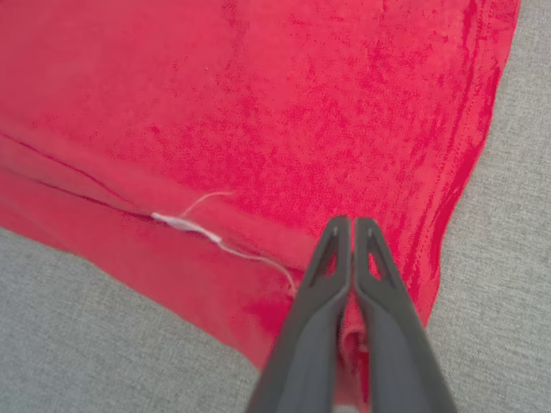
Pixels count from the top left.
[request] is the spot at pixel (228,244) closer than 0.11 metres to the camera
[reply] no
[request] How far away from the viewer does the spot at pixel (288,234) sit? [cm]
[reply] Roughly 16.8 centimetres from the viewpoint.
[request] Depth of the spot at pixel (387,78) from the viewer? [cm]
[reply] About 18.4 centimetres from the camera.
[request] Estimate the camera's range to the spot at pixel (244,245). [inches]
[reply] Estimated at 6.6 inches.
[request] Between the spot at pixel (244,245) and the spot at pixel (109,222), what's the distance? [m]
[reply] 0.072 metres or so.
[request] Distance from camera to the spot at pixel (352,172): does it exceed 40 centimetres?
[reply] no
